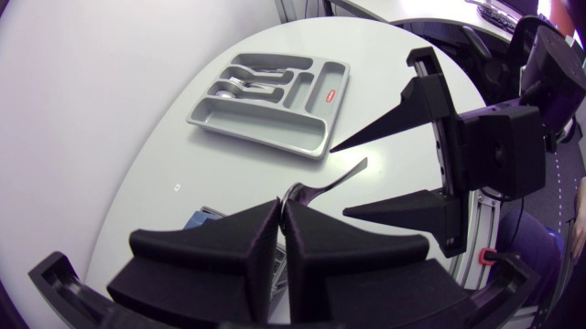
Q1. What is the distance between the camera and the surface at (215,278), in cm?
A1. 3.7 cm

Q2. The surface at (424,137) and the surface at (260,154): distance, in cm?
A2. 36.2 cm

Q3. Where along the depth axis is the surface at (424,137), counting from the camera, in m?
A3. 0.371 m

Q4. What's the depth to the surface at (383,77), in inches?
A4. 18.9 in

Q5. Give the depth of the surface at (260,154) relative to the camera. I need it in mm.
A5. 450 mm

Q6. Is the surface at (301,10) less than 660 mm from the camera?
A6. no

